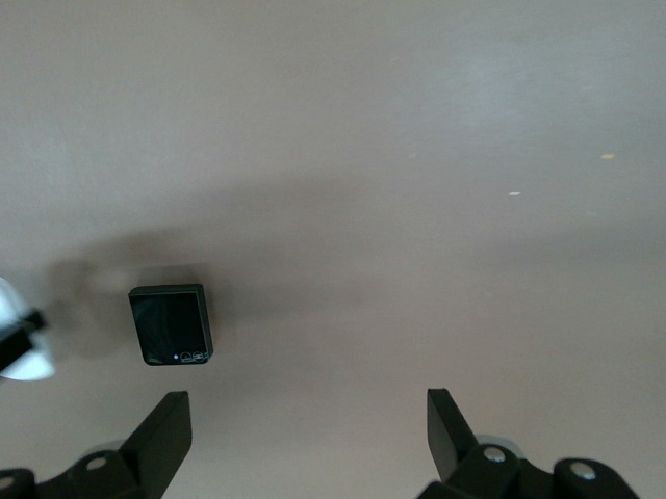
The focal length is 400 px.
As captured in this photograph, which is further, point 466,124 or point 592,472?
point 466,124

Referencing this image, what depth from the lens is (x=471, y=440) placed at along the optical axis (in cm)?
11.5

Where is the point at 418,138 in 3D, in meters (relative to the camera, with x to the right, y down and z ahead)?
(0.074, -0.100, 0.356)

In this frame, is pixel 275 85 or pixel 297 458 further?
pixel 297 458

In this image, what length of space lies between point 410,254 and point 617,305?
20.5 centimetres

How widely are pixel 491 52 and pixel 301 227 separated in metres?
0.223

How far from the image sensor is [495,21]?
1.081ft

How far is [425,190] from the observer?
0.367 meters

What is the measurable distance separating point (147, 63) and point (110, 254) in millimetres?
186

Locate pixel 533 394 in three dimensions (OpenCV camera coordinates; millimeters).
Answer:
(204, 148, 412)

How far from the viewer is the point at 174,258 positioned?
40.0cm

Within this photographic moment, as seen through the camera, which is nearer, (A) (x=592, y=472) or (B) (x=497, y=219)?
(A) (x=592, y=472)

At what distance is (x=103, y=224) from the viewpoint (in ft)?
1.300

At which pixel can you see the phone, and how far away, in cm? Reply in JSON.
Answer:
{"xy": [172, 325], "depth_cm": 40.0}

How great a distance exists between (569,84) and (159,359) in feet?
1.510

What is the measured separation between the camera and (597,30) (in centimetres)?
32.6

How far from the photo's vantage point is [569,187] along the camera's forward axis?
1.174 ft

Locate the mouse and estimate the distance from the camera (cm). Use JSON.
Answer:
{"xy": [22, 347], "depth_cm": 39.3}

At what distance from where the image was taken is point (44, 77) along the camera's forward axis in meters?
0.365
